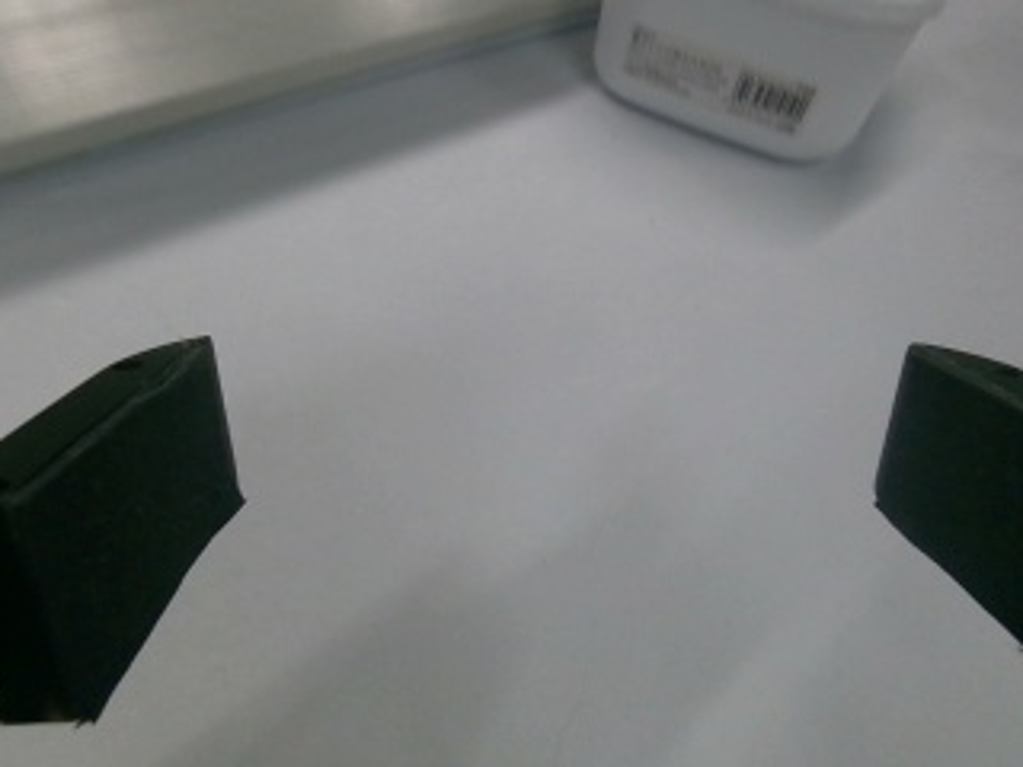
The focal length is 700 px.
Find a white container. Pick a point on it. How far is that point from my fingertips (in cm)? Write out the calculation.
Where the fingertips would meet: pixel (570, 396), depth ≈ 11.2 cm
White container: pixel (765, 71), depth ≈ 23.6 cm
Forward = object depth − fingertip depth = 23.6 − 11.2 = 12.4 cm
Right of the fingertips ≈ 7.8 cm
Down from the fingertips ≈ -10.9 cm
Distance = √(forward² + right² + down²) = √(12.4² + 7.8² + (-10.9)²) = 18.3 cm
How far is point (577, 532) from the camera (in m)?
0.153
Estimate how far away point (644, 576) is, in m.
0.148
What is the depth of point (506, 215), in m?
0.221
